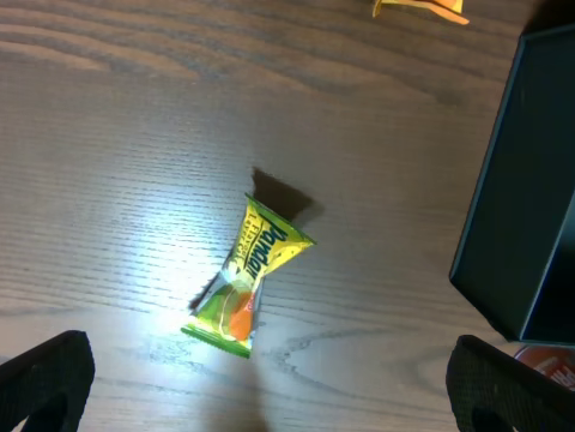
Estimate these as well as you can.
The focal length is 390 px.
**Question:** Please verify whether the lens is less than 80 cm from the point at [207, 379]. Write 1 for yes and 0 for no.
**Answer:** 1

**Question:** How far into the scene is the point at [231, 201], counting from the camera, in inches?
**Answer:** 11.0 in

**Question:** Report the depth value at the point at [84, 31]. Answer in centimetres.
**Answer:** 23.8 cm

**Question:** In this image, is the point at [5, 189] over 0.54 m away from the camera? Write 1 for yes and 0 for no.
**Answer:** 0

